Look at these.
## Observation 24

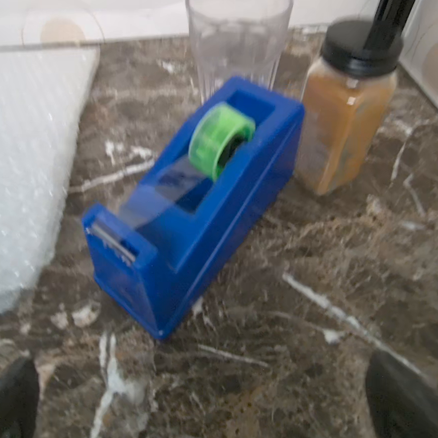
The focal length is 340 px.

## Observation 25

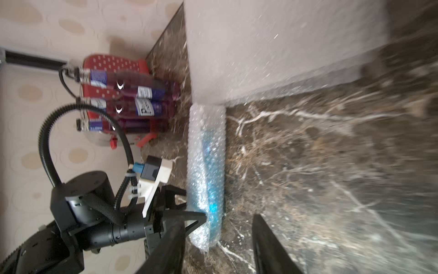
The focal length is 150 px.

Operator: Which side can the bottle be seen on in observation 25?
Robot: left
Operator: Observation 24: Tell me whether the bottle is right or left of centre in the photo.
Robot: right
